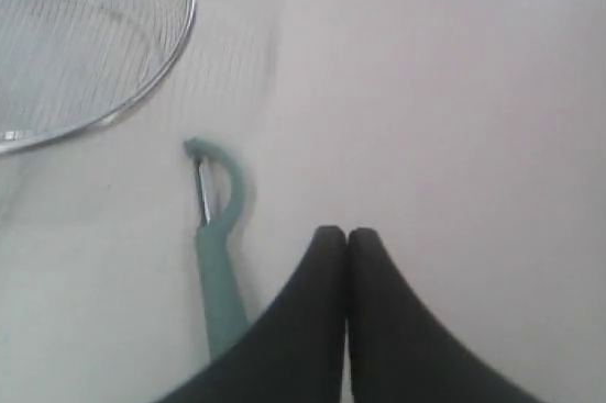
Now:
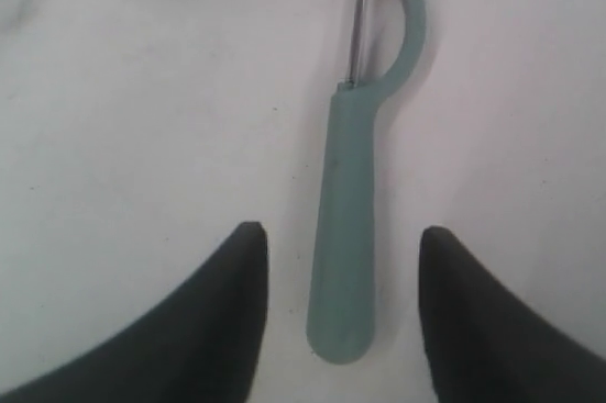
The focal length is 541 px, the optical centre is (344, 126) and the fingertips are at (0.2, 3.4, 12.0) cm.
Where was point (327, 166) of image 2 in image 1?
[201, 279]
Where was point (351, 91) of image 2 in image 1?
[205, 228]
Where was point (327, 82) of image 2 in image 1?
[191, 232]
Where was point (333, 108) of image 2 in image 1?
[197, 242]
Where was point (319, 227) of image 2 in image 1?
[204, 317]
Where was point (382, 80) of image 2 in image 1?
[224, 214]
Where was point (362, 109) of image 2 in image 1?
[215, 236]
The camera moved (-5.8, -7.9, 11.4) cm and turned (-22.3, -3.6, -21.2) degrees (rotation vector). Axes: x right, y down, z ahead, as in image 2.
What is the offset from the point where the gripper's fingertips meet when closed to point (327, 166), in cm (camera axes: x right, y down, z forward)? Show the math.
Same point in image 1: (201, 279)
Lens distortion: small
Corrected for the turn = (201, 279) rotated by (22.3, 3.6, 21.2) degrees = (232, 14)
Disparity in y = 14 − 166 = -152 px
Pixels from centre = 14 − 126 = -112 px
Depth = (focal length × move down − pixels from centre × move ahead) / disparity = (541 × (-7.9) − (-112) × 11.4) / (-152) = (-4273.9 − (-1276.8)) / (-152) = -2997.1 / (-152) = 19.7 cm
Right of the camera = (x − centre x) × depth / focal length = (327 − 344) × 19.7 / 541 = -0.6 cm
Down from the camera = (y − centre y) × depth / focal length = (166 − 126) × 19.7 / 541 = 1.5 cm
Offset = (right, down, depth) − fingertips = (-0.6, 1.5, 19.7) − (0.2, 3.4, 12.0) = (-0.8, -1.9, 7.7) cm
Between the fingers? no
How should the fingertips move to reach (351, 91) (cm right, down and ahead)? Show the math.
Same point in image 1: (205, 228)
Lens distortion: small
Corrected for the turn = (205, 228) rotated by (22.3, 3.6, 21.2) degrees = (250, -32)
Disparity in y = -32 − 91 = -123 px
Pixels from centre = -32 − 126 = -158 px
Depth = (focal length × move down − pixels from centre × move ahead) / disparity = (541 × (-7.9) − (-158) × 11.4) / (-123) = (-4273.9 − (-1801.2)) / (-123) = -2472.7 / (-123) = 20.1 cm
Right of the camera = (x − centre x) × depth / focal length = (351 − 344) × 20.1 / 541 = 0.3 cm
Down from the camera = (y − centre y) × depth / focal length = (91 − 126) × 20.1 / 541 = -1.3 cm
Offset = (right, down, depth) − fingertips = (0.3, -1.3, 20.1) − (0.2, 3.4, 12.0) = (0.1, -4.7, 8.1) cm
Between the fingers? no
